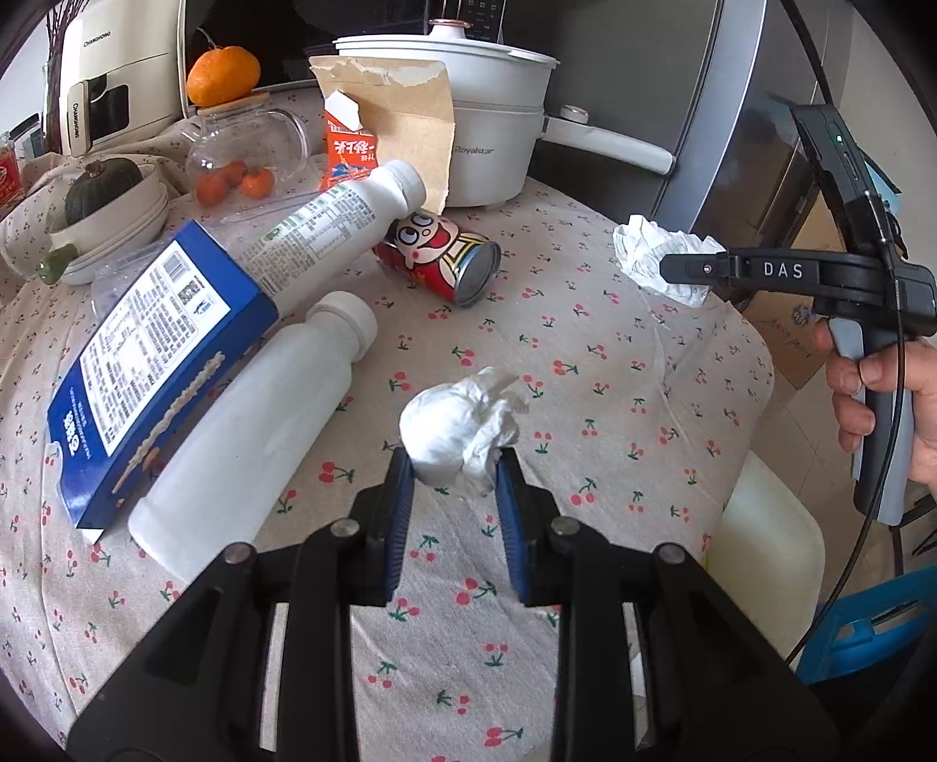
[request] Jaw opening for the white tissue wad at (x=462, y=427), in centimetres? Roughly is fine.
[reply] 3 centimetres
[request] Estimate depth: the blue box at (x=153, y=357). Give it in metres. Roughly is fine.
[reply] 0.12 metres
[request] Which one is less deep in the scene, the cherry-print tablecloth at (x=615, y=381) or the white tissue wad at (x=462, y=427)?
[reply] the white tissue wad
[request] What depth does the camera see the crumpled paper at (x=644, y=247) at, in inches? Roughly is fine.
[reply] 8 inches
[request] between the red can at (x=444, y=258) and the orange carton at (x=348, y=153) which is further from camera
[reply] the orange carton
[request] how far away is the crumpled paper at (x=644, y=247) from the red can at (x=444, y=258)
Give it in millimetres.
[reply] 135 millimetres
